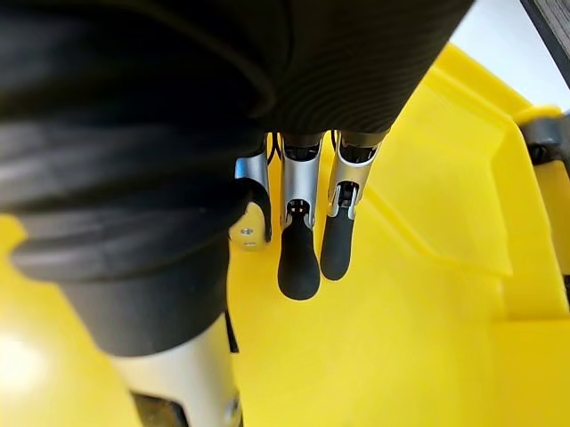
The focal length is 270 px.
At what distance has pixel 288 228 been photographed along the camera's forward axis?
0.411 feet

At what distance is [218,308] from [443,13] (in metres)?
0.074

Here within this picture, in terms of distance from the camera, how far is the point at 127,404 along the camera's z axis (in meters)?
0.121

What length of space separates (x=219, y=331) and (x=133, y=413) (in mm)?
95

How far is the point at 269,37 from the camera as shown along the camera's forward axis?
1.76 inches

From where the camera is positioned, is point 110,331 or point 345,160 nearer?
point 110,331

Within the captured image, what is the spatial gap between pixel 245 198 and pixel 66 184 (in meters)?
0.033

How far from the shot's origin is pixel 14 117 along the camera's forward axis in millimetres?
36

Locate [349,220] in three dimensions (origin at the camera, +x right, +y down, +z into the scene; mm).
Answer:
(35, -3, 132)

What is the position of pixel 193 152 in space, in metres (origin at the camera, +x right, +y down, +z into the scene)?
(-0.015, -0.013, 0.048)

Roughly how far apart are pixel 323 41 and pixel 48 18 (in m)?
0.040

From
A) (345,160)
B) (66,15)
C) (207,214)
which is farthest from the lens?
(345,160)

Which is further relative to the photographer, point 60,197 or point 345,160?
point 345,160

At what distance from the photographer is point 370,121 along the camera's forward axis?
0.078 m

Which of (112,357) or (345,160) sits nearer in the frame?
(112,357)

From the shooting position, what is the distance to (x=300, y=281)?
11.8cm

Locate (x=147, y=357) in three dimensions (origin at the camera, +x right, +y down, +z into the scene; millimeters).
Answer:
(-27, 28, 57)

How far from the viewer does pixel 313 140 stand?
103mm

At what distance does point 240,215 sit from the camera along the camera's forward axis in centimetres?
6.2

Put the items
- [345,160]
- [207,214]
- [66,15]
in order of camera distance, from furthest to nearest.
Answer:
[345,160] > [207,214] > [66,15]

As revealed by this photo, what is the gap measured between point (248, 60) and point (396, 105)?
0.154 ft

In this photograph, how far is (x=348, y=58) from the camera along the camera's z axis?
54 millimetres
